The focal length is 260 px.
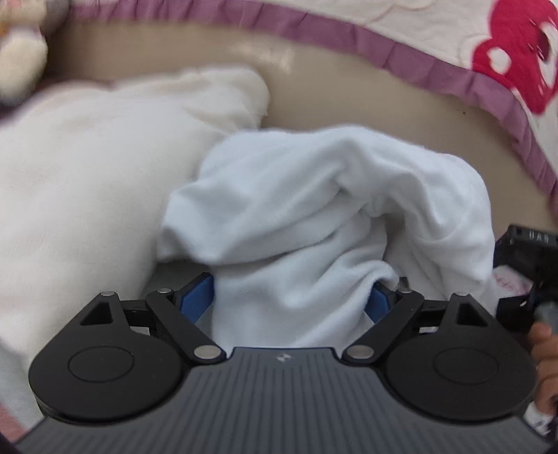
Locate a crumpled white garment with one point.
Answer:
[314,196]

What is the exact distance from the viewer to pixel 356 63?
11.00 inches

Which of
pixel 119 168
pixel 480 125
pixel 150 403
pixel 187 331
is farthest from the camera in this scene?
pixel 480 125

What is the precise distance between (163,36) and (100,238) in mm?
357

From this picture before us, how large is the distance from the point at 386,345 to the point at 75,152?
0.667 ft

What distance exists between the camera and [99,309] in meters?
0.079

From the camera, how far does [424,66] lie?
25.4cm

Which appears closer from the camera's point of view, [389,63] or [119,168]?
[119,168]

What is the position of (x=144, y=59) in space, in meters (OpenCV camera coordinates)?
(-0.229, -0.265, 0.330)

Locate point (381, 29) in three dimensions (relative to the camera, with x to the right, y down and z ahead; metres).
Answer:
(0.122, -0.233, 0.241)

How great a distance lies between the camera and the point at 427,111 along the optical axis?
0.292 meters

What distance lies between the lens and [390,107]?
0.305 meters

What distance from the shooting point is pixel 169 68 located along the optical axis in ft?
1.098

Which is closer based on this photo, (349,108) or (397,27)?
(397,27)

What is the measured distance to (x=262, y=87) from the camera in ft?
1.049

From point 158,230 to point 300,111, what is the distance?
0.269m

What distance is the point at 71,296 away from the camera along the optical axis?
0.091 m

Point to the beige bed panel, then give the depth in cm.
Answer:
[349, 91], 30.8 cm

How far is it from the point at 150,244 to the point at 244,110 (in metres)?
0.208
